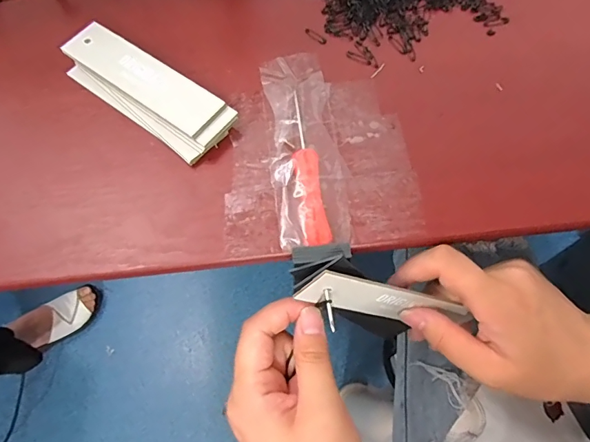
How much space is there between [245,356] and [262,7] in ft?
0.835

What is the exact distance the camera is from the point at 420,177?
25.6cm

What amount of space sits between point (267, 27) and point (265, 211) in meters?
0.150

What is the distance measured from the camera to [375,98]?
0.927 ft

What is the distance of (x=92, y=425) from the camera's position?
0.923 meters

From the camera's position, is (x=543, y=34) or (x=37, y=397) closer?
(x=543, y=34)

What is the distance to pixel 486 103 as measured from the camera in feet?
0.911

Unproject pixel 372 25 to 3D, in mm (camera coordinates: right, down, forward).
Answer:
(56, -142, 309)

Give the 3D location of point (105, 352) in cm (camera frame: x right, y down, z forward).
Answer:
(-44.2, 30.6, 99.0)

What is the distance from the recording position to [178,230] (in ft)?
0.818

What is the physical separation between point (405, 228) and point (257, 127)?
0.115 meters

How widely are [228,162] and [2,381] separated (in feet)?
3.325

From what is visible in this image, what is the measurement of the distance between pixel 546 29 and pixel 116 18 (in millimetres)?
325

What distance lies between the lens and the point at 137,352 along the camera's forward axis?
3.233 ft

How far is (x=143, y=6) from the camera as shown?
1.111 feet

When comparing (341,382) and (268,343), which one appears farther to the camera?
(341,382)

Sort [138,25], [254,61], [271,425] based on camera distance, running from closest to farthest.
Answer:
[271,425] < [254,61] < [138,25]

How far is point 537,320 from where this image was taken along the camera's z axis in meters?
0.226

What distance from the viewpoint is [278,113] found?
28.0cm

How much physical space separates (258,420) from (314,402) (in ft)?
0.096

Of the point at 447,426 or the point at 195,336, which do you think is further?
the point at 195,336

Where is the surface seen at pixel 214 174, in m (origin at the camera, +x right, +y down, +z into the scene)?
(-0.051, -0.029, 0.266)

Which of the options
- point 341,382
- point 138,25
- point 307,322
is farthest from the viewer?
point 341,382
